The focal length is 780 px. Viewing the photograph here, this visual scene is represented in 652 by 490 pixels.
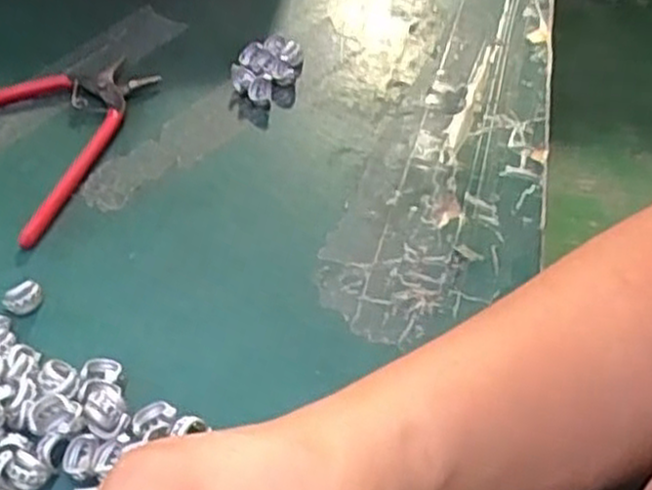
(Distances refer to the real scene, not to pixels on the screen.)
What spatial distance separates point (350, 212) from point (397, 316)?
0.224ft

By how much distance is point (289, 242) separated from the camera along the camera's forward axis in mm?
385

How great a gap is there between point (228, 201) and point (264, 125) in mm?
62

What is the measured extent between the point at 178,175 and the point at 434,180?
13.8cm

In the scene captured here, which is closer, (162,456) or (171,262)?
(162,456)

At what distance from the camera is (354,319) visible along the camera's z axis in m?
0.357

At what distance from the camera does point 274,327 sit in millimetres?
356

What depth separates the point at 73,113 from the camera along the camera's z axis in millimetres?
455

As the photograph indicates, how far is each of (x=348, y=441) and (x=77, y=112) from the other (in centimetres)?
30.8

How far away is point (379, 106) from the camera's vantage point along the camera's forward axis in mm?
455

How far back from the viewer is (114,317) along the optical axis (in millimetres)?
359

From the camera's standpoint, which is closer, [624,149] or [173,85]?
[173,85]

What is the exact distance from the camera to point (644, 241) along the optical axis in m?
0.309

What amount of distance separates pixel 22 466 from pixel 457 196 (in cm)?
23.8

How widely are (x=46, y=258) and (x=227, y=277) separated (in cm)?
9.4

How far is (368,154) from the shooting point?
1.404 ft

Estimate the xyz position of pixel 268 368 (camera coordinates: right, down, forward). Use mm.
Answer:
(-25, 54, 343)

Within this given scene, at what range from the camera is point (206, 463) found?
0.202 m

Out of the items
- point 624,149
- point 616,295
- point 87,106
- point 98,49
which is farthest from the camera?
point 624,149

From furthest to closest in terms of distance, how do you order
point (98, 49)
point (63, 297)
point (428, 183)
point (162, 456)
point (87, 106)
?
point (98, 49), point (87, 106), point (428, 183), point (63, 297), point (162, 456)

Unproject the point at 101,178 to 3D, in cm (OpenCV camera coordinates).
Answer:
(-12.3, -3.7, 42.2)

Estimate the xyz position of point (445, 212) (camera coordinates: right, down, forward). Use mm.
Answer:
(60, -17, 396)
